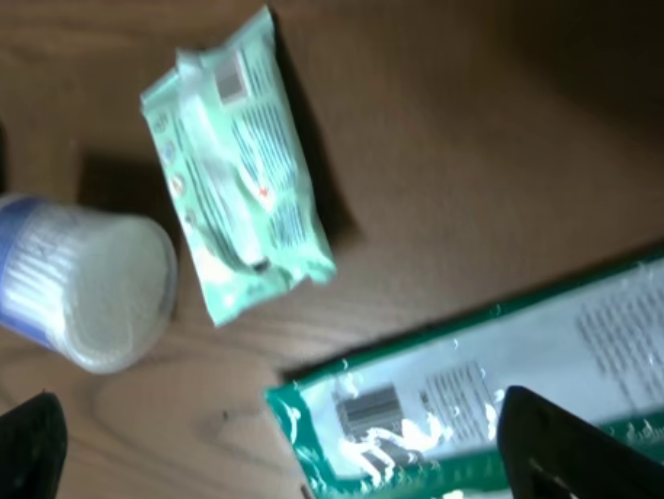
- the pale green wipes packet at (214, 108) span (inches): 5
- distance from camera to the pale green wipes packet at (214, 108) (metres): 0.22
